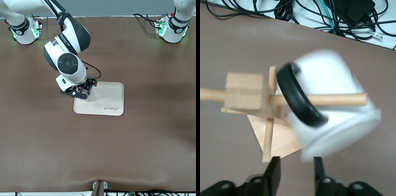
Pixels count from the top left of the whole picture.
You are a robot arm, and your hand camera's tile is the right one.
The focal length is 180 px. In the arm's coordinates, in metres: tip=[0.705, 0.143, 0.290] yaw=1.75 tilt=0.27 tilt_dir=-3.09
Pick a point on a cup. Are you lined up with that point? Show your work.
Cup: pixel (334, 80)
Spot straight below the gripper: (300, 150)
Gap right in the picture ≈ 0.035 m
Gap up in the picture ≈ 0.082 m
Picture right, in the arm's axes = (cos(yaw), sin(yaw)) = (cos(1.75), sin(1.75)) = (-0.178, 0.984)
Picture up, in the arm's axes = (-sin(yaw), cos(yaw)) = (-0.984, -0.178)
Move = gap right · picture right + gap up · picture up = 0.035 · (-0.178, 0.984) + 0.082 · (-0.984, -0.178) = (-0.087, 0.020) m
Target = tip + move = (0.705, 0.143) + (-0.087, 0.020) = (0.618, 0.163) m
Length of the move = √((-0.087)² + 0.020²) = 0.089 m
Lined up (within 0.02 m)? 0.089 ≥ 0.02, so no
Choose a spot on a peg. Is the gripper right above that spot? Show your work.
Peg: pixel (343, 99)
Spot straight below the gripper: (300, 150)
Gap right in the picture ≈ 0.037 m
Gap up in the picture ≈ 0.059 m
Picture right, in the arm's axes = (cos(yaw), sin(yaw)) = (cos(1.75), sin(1.75)) = (-0.178, 0.984)
Picture up, in the arm's axes = (-sin(yaw), cos(yaw)) = (-0.984, -0.178)
Move = gap right · picture right + gap up · picture up = 0.037 · (-0.178, 0.984) + 0.059 · (-0.984, -0.178) = (-0.065, 0.026) m
Target = tip + move = (0.705, 0.143) + (-0.065, 0.026) = (0.640, 0.169) m
Length of the move = √((-0.065)² + 0.026²) = 0.070 m
Lined up (within 0.02 m)? 0.070 ≥ 0.02, so no
